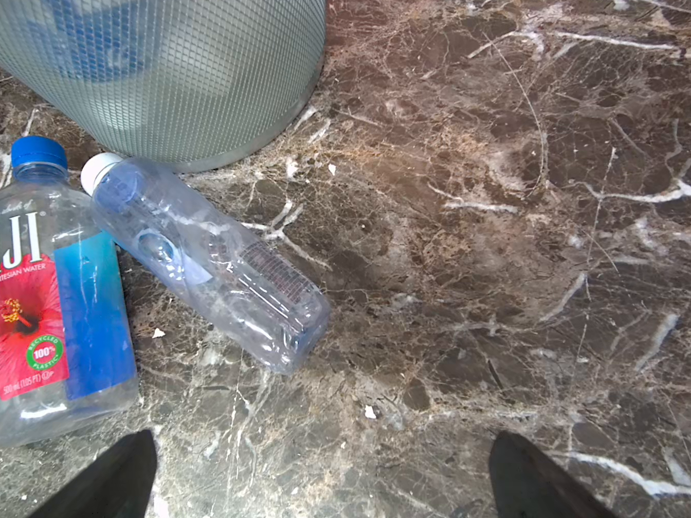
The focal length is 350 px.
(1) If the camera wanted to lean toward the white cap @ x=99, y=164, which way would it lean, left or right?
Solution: left
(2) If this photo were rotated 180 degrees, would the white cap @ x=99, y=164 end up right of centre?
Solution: yes
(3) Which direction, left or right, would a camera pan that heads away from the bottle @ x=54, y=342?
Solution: right
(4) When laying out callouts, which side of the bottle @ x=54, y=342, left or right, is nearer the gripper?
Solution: right
